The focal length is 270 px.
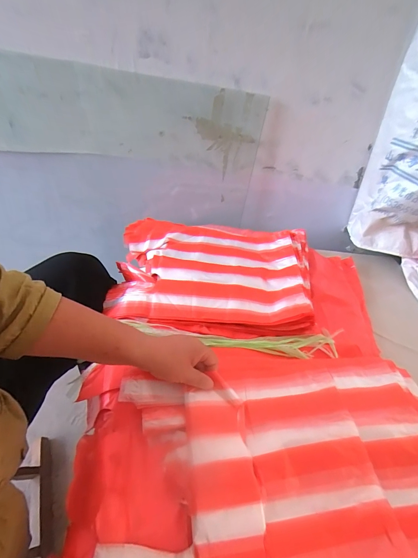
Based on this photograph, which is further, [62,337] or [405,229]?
[405,229]

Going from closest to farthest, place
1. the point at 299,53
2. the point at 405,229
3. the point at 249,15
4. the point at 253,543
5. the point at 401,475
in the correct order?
the point at 253,543 < the point at 401,475 < the point at 249,15 < the point at 299,53 < the point at 405,229

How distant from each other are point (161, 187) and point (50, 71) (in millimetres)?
369

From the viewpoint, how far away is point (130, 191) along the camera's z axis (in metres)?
0.875

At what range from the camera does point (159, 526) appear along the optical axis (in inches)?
13.07

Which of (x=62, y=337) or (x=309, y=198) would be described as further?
(x=309, y=198)

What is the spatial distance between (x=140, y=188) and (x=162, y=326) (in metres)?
0.510

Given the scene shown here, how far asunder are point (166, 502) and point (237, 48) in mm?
806

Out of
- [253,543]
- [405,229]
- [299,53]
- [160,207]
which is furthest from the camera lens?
[160,207]

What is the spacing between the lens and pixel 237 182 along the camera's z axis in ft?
2.649

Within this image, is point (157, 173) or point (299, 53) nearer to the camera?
point (299, 53)

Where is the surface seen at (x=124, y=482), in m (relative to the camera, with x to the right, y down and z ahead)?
(-0.110, 0.265, 0.356)

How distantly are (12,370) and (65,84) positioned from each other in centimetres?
66.1

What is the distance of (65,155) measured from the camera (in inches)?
29.46

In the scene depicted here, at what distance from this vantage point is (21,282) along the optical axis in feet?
1.154

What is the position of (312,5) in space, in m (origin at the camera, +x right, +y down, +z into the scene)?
(0.199, -0.523, 0.522)

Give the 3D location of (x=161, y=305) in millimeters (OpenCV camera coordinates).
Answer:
(-98, 54, 564)

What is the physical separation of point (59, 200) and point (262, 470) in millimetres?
918

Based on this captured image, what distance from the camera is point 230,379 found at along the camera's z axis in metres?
0.453

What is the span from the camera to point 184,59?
571mm

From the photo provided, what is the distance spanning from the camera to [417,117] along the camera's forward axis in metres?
0.605

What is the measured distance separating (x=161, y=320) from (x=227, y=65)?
58.6 centimetres

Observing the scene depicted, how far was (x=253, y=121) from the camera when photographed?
690 mm
